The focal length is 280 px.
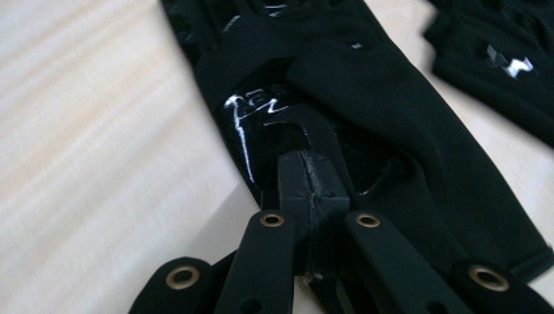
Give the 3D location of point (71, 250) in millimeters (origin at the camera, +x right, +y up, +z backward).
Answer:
(-77, -35, -105)

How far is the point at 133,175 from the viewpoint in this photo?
0.382 feet

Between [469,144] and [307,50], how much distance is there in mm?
82

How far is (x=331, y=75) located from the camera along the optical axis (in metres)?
0.13

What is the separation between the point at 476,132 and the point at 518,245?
0.06 meters

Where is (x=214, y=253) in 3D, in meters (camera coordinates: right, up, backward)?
(-0.024, -0.037, -0.109)

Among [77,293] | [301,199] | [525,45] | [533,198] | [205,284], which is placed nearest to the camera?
[205,284]

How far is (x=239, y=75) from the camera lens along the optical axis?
0.398 ft

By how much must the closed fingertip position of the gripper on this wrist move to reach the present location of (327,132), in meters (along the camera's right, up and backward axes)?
(0.011, 0.017, -0.001)

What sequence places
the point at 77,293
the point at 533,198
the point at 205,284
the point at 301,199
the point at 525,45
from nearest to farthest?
the point at 205,284, the point at 301,199, the point at 77,293, the point at 533,198, the point at 525,45

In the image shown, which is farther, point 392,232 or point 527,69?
point 527,69

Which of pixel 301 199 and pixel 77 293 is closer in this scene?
pixel 301 199

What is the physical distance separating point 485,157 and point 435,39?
76 mm

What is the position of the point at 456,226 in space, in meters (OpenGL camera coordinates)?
(0.064, -0.025, -0.100)

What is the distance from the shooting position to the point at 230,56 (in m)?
0.13

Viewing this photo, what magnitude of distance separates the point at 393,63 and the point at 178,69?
4.11 inches

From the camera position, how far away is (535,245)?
98mm

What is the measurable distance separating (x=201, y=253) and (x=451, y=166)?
0.10 m

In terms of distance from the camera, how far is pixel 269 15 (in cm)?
14.6

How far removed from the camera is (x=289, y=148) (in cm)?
10.7

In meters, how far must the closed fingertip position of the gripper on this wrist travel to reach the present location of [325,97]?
0.04

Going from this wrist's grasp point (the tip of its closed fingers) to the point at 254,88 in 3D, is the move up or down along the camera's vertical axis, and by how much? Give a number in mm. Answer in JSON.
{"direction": "up", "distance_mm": 36}

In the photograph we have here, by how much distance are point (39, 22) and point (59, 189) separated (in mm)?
90

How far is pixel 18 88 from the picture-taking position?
0.414 ft

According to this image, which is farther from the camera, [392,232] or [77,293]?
[77,293]

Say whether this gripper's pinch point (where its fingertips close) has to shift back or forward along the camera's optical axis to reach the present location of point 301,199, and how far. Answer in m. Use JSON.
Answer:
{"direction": "back", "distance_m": 0.037}

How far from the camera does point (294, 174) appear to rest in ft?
0.29
